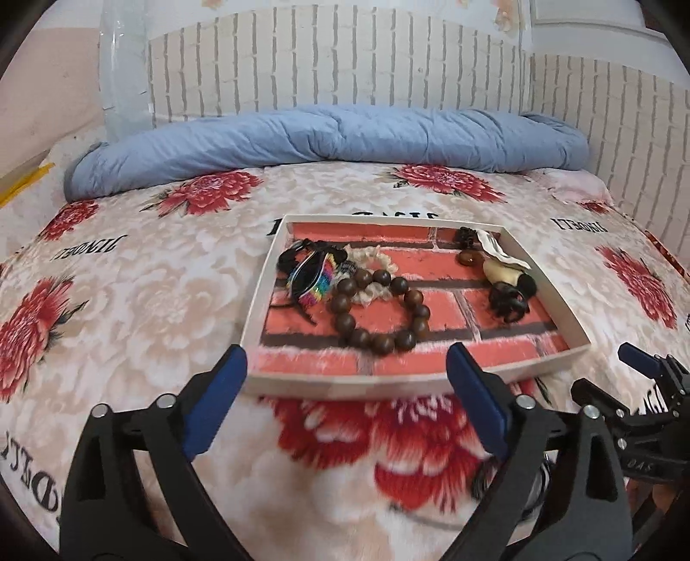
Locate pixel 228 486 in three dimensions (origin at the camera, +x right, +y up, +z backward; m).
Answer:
(-0.078, -0.142, -0.123)

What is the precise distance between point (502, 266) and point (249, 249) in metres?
0.320

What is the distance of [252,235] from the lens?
371 millimetres

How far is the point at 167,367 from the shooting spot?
0.623ft

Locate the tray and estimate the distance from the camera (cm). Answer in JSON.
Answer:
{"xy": [258, 289], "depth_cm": 22.9}

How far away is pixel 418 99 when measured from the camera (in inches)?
37.45

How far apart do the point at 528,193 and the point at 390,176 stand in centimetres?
42.2

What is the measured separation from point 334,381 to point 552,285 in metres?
0.276

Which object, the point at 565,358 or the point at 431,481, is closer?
the point at 431,481

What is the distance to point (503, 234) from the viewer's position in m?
0.359

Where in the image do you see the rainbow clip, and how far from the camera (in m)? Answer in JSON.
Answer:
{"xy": [312, 281], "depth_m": 0.249}

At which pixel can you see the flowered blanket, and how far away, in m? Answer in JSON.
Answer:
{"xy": [129, 294], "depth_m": 0.259}

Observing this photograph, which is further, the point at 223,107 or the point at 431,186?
the point at 223,107

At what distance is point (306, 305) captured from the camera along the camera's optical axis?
0.249m

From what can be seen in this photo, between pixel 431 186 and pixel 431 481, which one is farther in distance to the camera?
pixel 431 186

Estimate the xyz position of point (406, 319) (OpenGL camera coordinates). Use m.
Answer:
(0.059, -0.043, -0.251)

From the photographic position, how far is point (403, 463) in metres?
0.146

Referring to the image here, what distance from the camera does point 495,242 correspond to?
1.051ft

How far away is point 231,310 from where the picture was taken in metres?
0.254

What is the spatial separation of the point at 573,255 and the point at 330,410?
19.02 inches
